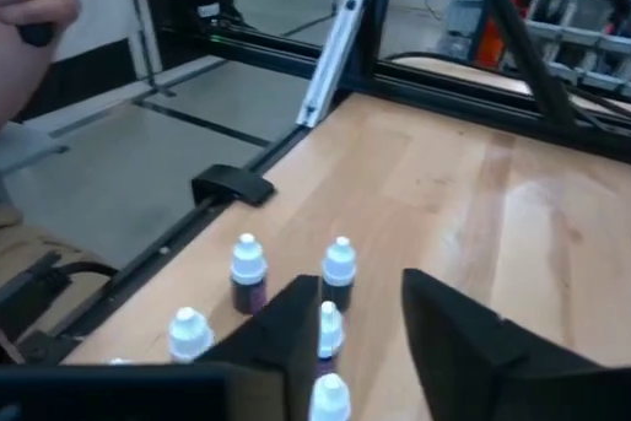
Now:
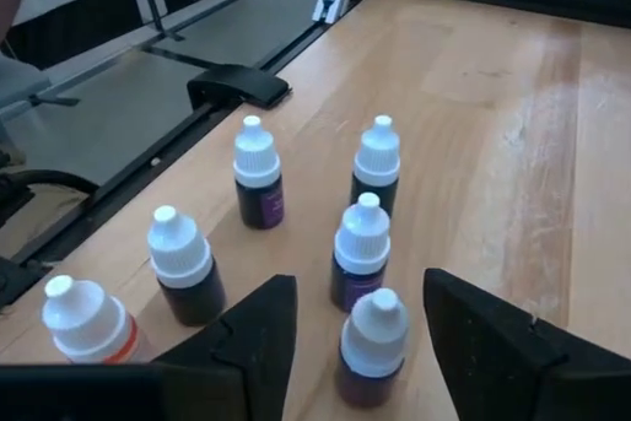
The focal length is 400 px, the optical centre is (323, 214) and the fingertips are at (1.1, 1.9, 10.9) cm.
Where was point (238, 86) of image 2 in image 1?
[232, 186]
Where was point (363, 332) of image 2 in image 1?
[320, 404]
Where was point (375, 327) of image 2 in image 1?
[327, 400]
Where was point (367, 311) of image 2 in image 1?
[322, 389]
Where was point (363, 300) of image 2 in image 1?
[320, 381]
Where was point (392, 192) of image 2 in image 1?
[349, 290]
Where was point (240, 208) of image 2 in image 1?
[232, 296]
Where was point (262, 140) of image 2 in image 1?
[254, 251]
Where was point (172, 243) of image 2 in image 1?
[188, 335]
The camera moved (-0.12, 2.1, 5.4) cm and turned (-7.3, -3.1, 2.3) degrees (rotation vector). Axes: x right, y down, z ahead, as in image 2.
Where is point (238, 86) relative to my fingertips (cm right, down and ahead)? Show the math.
Same point in image 1: (232, 186)
Lens distortion: small
Corrected for the turn = (232, 186) rotated by (7.3, 3.1, -2.3) degrees = (251, 138)
Parallax in y = 138 - 86 = 52 px
Pixels from centre = 138 - 214 = -76 px
Depth = (focal length × move down - pixels from centre × move ahead) / parallax = (400 × 2.1 - (-76) × 5.4) / 52 = (840 - (-410.4)) / 52 = 1250.4 / 52 = 24.0 cm
Right of the camera = (x - centre x) × depth / focal length = (238 - 323) × 24.0 / 400 = -5.1 cm
Down from the camera = (y - centre y) × depth / focal length = (86 - 214) × 24.0 / 400 = -7.7 cm
From the fingertips = (right, down, depth) - fingertips = (-5.1, -7.7, 24.0) - (1.1, 1.9, 10.9) = (-6.2, -9.6, 13.1) cm
Between the fingers? no
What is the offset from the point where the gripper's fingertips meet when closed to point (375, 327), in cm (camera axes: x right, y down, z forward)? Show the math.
Same point in image 1: (327, 400)
Lens distortion: small
Corrected for the turn = (327, 400) rotated by (7.3, 3.1, -2.3) degrees = (354, 341)
Parallax in x = 354 - 375 = -21 px
Pixels from centre = 354 - 323 = 31 px
Depth = (focal length × move right - pixels from centre × move ahead) / parallax = (400 × (-0.12) - 31 × 5.4) / (-21) = (-48 - 167.4) / (-21) = -215.4 / (-21) = 10.3 cm
Right of the camera = (x - centre x) × depth / focal length = (375 - 323) × 10.3 / 400 = 1.3 cm
Down from the camera = (y - centre y) × depth / focal length = (327 - 214) × 10.3 / 400 = 2.9 cm
From the fingertips = (right, down, depth) - fingertips = (1.3, 2.9, 10.3) - (1.1, 1.9, 10.9) = (0.2, 1.0, -0.6) cm
Between the fingers? yes
